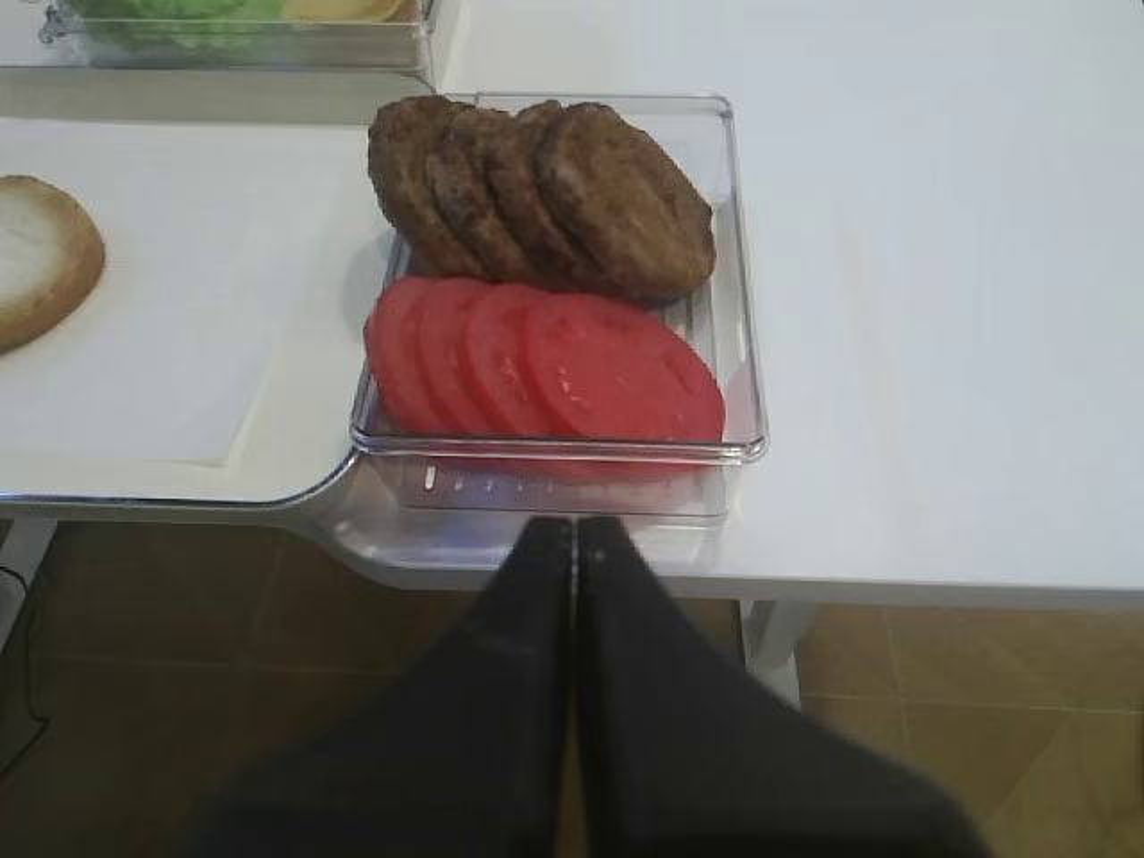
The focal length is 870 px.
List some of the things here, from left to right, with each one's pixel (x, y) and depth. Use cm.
white paper sheet: [215, 236], 40.1 cm
white tray: [242, 222], 40.6 cm
red tomato slice: [392, 331], 29.1 cm
brown burger patty: [403, 133], 33.3 cm
clear plastic tray: [406, 42], 43.2 cm
red tomato slice: [445, 315], 30.2 cm
clear plastic tray: [451, 472], 29.4 cm
brown burger patty: [463, 197], 32.4 cm
red tomato slice: [492, 360], 29.3 cm
brown burger patty: [560, 260], 33.0 cm
red tomato slice: [603, 367], 31.4 cm
brown burger patty: [606, 181], 34.4 cm

